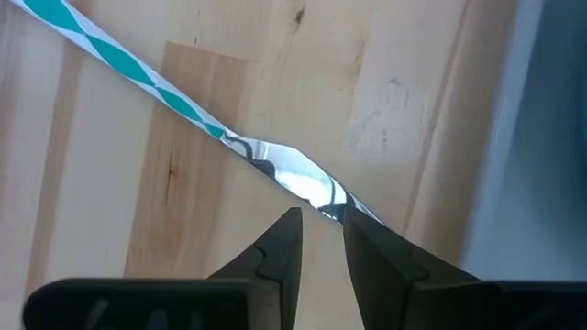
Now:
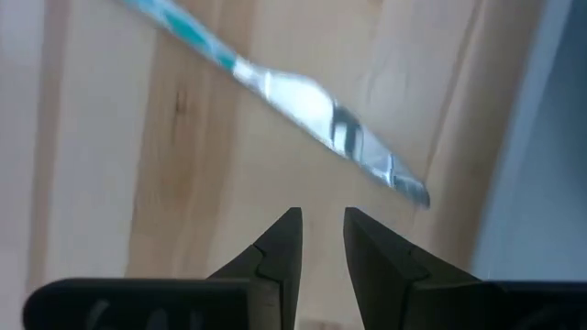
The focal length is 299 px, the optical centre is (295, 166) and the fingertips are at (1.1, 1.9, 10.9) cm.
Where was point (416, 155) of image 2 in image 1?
[395, 212]
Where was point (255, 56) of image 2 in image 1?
[242, 127]
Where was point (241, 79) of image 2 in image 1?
[229, 146]
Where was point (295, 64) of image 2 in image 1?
[279, 134]
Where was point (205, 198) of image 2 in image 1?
[194, 253]
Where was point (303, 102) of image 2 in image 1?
[285, 165]
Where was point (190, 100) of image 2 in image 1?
[182, 164]
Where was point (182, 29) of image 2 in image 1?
[175, 103]
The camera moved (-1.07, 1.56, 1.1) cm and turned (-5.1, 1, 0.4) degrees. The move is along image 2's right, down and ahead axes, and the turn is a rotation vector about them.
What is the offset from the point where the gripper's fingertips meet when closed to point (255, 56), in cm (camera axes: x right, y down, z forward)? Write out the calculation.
Match in image 1: (242, 127)
Lens distortion: small
With the camera's turn undone = (242, 127) rotated by (5.1, -1, -0.4) degrees = (235, 100)
Shift in y = 100 - 56 = 44 px
Pixels from centre = 100 - 166 = -66 px
Depth = (focal length * move down - pixels from centre * move ahead) / shift = (299 * 1.56 - (-66) * 1.1) / 44 = (466.44 - (-72.6)) / 44 = 539.04 / 44 = 12.3 cm
Right of the camera = (x - centre x) * depth / focal length = (255 - 295) * 12.3 / 299 = -1.6 cm
Down from the camera = (y - centre y) * depth / focal length = (56 - 166) * 12.3 / 299 = -4.5 cm
From the fingertips = (right, down, depth) - fingertips = (-1.6, -4.5, 12.3) - (1.1, 1.9, 10.9) = (-2.7, -6.4, 1.4) cm
Between the fingers? no
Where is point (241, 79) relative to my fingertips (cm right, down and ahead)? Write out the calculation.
Match in image 1: (229, 146)
Lens distortion: small
With the camera's turn undone = (229, 146) rotated by (5.1, -1, -0.4) degrees = (223, 119)
Shift in y = 119 - 79 = 40 px
Pixels from centre = 119 - 166 = -47 px
Depth = (focal length * move down - pixels from centre * move ahead) / shift = (299 * 1.56 - (-47) * 1.1) / 40 = (466.44 - (-51.7)) / 40 = 518.14 / 40 = 13.0 cm
Right of the camera = (x - centre x) * depth / focal length = (241 - 295) * 13.0 / 299 = -2.3 cm
Down from the camera = (y - centre y) * depth / focal length = (79 - 166) * 13.0 / 299 = -3.8 cm
From the fingertips = (right, down, depth) - fingertips = (-2.3, -3.8, 13.0) - (1.1, 1.9, 10.9) = (-3.4, -5.7, 2.1) cm
Between the fingers? no
